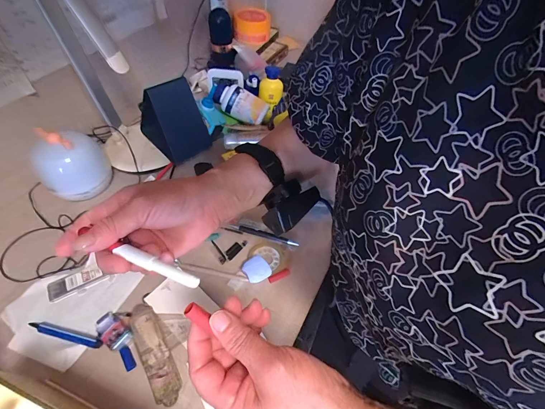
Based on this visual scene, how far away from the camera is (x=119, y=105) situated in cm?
66.8

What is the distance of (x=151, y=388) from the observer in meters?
0.374

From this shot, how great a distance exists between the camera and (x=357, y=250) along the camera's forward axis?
0.230 metres

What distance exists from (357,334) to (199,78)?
739mm

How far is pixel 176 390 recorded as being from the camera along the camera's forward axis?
370 mm

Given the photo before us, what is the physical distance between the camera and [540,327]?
136mm

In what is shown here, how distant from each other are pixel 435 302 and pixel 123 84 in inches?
28.64

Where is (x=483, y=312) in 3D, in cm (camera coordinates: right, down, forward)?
(11.5, 5.9, 15.4)

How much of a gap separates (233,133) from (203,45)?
340mm

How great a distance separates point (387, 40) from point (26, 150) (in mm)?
631

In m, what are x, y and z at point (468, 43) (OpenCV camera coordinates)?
(0.106, -0.086, 0.152)

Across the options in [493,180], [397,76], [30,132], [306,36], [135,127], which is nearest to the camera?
[493,180]

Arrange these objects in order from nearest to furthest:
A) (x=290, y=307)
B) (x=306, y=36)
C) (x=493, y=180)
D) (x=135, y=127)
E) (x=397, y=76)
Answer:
1. (x=493, y=180)
2. (x=397, y=76)
3. (x=290, y=307)
4. (x=135, y=127)
5. (x=306, y=36)

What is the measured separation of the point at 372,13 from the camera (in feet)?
0.695

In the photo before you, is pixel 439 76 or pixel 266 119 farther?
pixel 266 119

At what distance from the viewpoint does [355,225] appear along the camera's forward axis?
22.3 centimetres

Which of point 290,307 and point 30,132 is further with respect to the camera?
point 30,132

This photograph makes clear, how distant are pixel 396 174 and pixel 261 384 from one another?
0.536ft

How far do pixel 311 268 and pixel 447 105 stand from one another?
0.362 m

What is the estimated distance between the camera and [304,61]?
329 millimetres

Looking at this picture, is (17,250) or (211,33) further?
(211,33)

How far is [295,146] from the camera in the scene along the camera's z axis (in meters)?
0.341

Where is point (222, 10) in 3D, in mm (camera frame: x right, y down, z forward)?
(-134, -517, 755)
